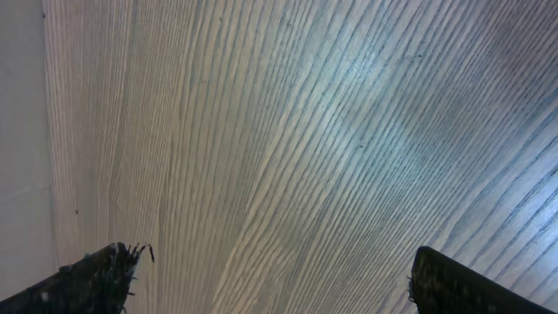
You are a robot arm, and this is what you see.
Relative to the camera, point <111, 148> sits at a depth of 0.397 metres.
Relative to the camera, point <49, 257> sits at a depth of 0.588 metres.
Relative to the camera, point <66, 168> sits at a depth of 0.470 metres.
Relative to the camera, point <264, 294> sits at a depth of 0.340 metres.
Relative to the camera, point <497, 107> sits at a depth of 0.188 metres.
Relative to the camera, point <140, 220> sits at a depth of 0.414 metres.
In camera coordinates, point <33, 207> has a depth of 0.507 metres.
